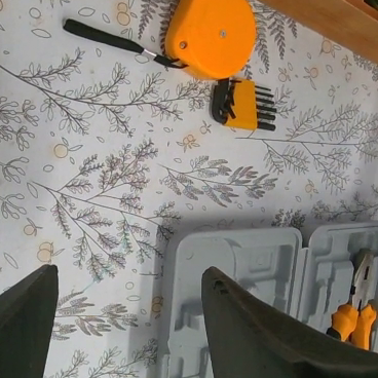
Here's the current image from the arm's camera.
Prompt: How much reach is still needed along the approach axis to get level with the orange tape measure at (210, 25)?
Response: 0.180 m

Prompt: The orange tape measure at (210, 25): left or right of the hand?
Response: right

